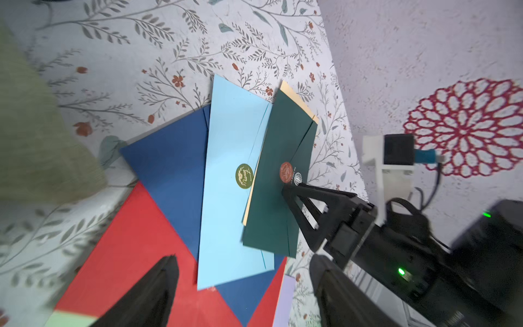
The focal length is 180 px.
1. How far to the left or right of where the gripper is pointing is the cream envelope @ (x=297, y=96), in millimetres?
right: 81 mm
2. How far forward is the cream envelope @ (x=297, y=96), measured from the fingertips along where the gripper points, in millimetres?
roughly 261 mm
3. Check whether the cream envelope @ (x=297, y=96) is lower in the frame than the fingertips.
no
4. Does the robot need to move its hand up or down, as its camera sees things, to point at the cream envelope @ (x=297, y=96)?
up
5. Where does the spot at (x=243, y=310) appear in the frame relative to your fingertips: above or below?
below
